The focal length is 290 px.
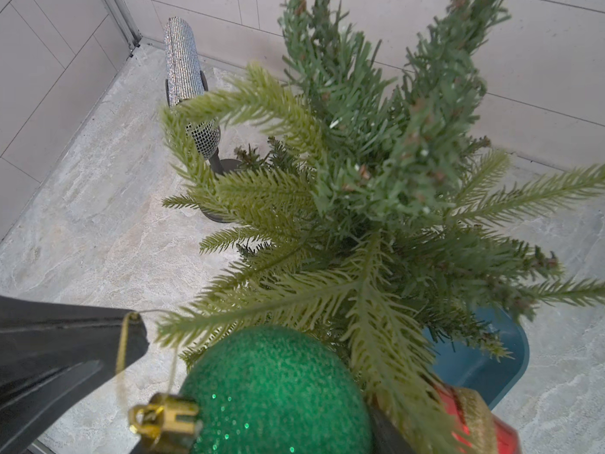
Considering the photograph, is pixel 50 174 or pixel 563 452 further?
pixel 50 174

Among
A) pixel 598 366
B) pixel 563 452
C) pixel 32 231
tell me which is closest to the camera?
pixel 563 452

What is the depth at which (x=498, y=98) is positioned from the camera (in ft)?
1.634

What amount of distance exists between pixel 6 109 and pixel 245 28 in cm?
45.6

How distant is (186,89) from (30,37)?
1.493 feet

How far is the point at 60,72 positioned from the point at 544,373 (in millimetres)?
951

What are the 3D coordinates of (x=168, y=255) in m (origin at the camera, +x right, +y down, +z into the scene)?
(-0.241, 0.048, 0.494)

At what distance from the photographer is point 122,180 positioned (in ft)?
1.795

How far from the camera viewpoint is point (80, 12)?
21.69 inches

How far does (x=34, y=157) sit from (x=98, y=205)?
184 millimetres

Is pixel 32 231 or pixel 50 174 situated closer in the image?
pixel 32 231

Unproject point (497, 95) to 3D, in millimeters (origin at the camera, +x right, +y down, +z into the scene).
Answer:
(289, -183, 496)

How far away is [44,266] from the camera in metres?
0.481

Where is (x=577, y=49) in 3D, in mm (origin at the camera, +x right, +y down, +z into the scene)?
(331, -199, 417)

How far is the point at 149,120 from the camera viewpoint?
1.958 ft

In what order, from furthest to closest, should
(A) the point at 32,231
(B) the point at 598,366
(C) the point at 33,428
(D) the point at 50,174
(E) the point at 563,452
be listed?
(D) the point at 50,174, (A) the point at 32,231, (B) the point at 598,366, (E) the point at 563,452, (C) the point at 33,428

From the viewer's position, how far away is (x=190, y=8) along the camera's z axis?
0.555 metres

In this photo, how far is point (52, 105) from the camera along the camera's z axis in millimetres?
554

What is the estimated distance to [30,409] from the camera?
0.088 m

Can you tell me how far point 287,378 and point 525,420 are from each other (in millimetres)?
501

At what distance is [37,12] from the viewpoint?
48.7 cm

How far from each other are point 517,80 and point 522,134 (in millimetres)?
99

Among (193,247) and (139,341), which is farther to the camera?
(193,247)
